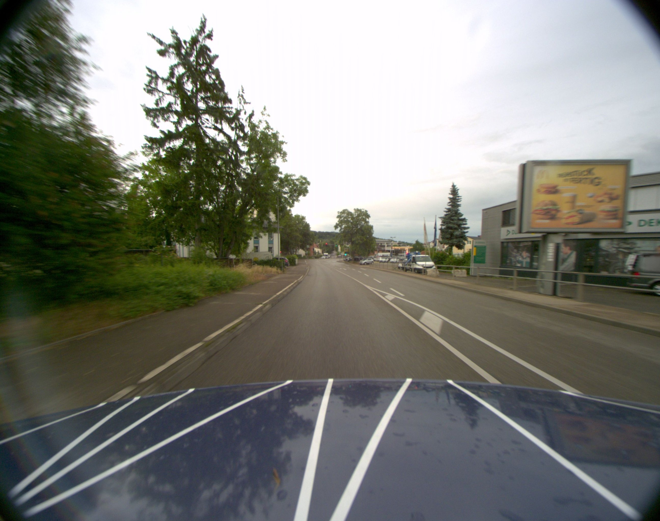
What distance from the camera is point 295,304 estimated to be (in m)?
8.80

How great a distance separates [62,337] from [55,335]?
106 millimetres

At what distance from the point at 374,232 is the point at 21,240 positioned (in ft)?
206

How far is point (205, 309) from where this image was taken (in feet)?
23.6

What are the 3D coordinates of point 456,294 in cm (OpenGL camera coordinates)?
(543, -137, -1007)

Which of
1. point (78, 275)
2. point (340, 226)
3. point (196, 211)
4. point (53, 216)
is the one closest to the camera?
point (53, 216)

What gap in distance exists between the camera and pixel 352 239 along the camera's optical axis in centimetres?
6460

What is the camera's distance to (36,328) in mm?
4006

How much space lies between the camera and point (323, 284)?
15649 mm

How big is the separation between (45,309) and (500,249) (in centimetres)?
2807

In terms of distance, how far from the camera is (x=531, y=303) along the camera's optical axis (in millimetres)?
7470

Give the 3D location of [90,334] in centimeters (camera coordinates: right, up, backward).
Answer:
(-462, -136, -445)

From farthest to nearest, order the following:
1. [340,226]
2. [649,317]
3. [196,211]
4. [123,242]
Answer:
[340,226], [196,211], [649,317], [123,242]

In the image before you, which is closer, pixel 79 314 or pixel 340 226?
pixel 79 314

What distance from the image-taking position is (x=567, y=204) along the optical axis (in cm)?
907

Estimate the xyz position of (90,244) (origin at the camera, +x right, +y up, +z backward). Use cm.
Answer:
(-489, 38, -471)

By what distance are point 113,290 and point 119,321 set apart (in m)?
1.45

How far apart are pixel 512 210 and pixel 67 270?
88.9 ft

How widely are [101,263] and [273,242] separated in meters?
43.0

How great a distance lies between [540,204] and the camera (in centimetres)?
910

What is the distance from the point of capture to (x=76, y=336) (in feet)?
13.7

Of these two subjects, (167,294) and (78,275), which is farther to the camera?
(167,294)

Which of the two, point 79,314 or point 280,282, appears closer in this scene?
point 79,314
